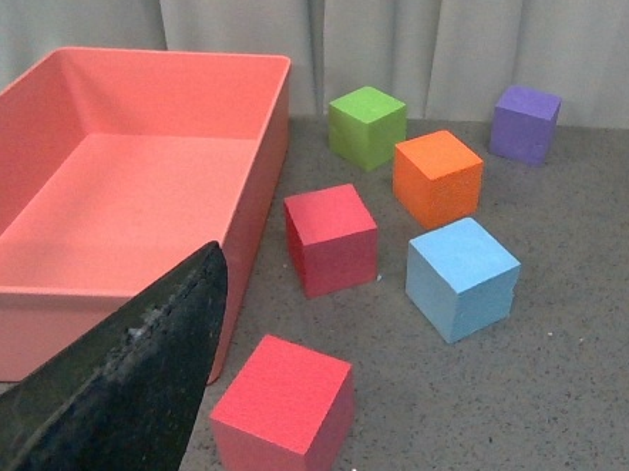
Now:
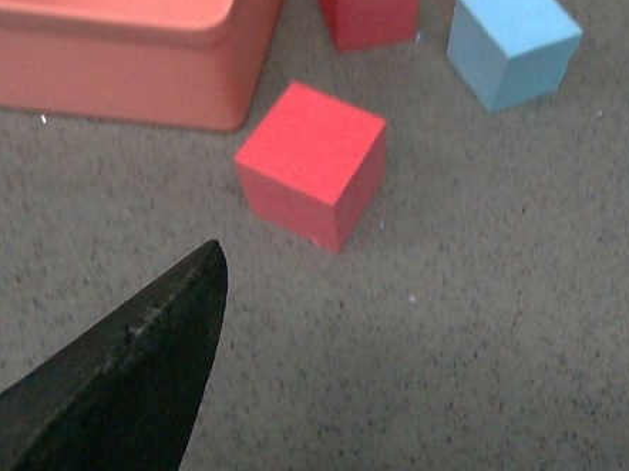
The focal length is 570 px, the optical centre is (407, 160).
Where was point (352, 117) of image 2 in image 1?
[319, 364]
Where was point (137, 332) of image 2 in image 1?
on the gripper
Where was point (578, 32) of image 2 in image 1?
[517, 264]
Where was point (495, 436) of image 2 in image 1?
out of view
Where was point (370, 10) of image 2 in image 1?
[334, 259]
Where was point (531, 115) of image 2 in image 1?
[488, 342]
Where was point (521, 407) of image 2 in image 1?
out of view
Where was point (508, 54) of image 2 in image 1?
[457, 291]
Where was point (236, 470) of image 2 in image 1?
out of view
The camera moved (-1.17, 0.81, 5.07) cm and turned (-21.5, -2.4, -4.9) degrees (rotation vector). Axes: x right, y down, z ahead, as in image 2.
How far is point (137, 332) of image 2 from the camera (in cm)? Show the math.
In image 1: it moves with the camera, so can't triangulate
Depth by eye ≈ 7.4 cm
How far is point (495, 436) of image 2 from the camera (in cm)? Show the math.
In image 1: out of view, so can't triangulate
Depth by eye ≈ 27.9 cm
